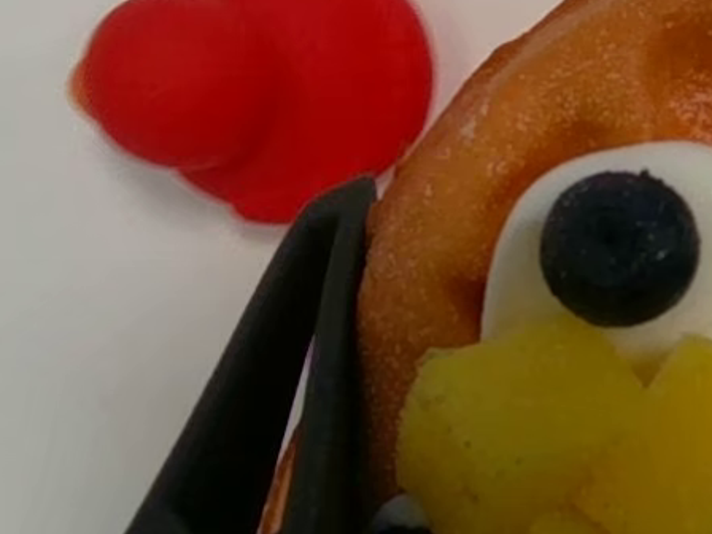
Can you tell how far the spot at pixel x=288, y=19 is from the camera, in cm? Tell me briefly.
In camera coordinates, the spot at pixel x=288, y=19 has a depth of 15.8 cm.
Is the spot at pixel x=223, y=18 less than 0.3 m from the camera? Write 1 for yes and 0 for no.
1
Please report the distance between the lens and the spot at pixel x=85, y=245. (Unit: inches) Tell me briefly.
The spot at pixel x=85, y=245 has a depth from the camera of 7.9 in.
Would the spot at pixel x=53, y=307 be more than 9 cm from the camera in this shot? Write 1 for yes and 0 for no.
1
